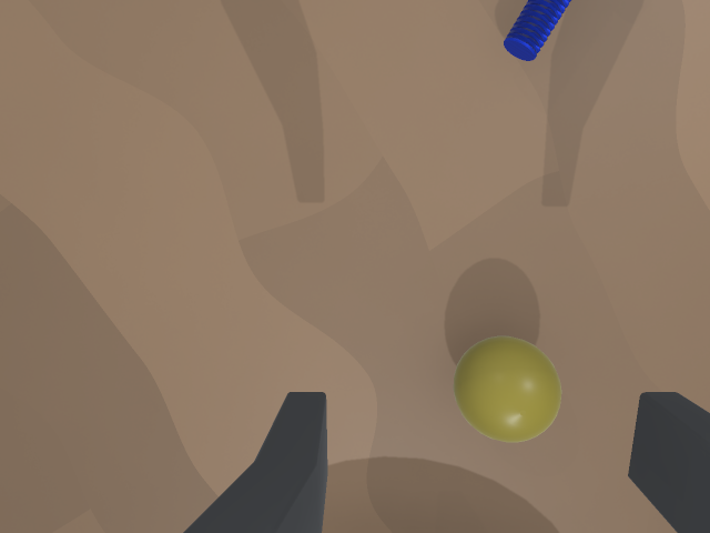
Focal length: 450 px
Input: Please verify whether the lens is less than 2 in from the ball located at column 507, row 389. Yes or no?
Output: no
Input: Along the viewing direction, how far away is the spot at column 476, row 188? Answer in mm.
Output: around 136 mm
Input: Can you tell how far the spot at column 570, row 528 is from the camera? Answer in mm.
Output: around 155 mm
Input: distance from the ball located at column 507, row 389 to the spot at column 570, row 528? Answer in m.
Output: around 0.078 m
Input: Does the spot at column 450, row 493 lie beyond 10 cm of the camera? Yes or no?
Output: yes
